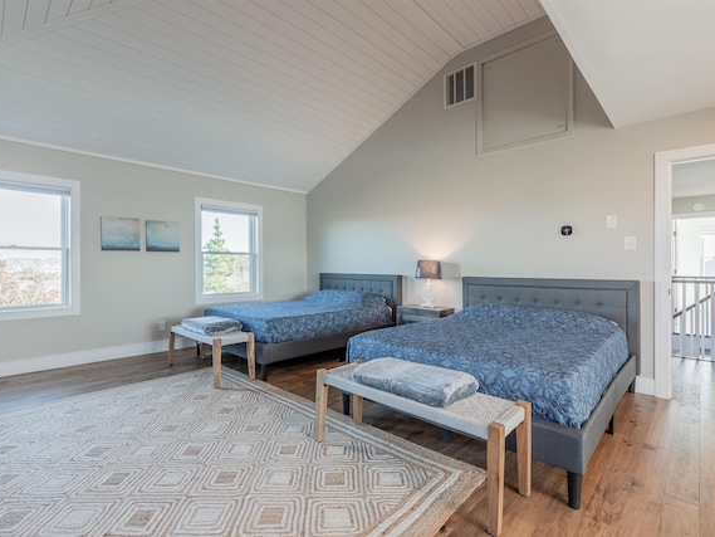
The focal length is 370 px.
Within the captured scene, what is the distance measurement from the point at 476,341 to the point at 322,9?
312 cm

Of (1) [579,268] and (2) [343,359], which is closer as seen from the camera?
(1) [579,268]

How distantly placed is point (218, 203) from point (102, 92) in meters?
2.00

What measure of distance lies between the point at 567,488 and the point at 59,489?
8.50ft

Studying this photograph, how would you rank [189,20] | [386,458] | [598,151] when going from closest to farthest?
[386,458] → [189,20] → [598,151]

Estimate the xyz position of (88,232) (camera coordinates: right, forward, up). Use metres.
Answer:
(-3.07, 4.11, 0.41)

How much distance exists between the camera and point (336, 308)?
4.54 metres

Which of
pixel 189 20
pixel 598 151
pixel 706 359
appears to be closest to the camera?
pixel 189 20

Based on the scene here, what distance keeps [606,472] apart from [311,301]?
12.7 ft

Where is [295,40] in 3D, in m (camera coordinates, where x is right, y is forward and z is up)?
(-0.59, 3.52, 2.17)

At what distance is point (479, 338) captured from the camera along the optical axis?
2826mm

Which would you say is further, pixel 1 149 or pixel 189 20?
pixel 1 149

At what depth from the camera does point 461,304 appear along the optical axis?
4.46 metres

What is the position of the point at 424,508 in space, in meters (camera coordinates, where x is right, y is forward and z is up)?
(0.31, 1.74, -1.12)

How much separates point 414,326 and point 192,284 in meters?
3.23

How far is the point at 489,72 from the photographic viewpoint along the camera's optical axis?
4207 millimetres

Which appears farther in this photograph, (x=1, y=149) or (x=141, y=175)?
(x=141, y=175)

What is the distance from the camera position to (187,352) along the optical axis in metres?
4.66

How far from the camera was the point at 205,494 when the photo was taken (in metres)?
1.83

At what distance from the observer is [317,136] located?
5.07 metres

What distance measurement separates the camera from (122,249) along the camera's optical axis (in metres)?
4.35

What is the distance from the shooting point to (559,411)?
1.89 metres

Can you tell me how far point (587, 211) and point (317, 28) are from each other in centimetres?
309
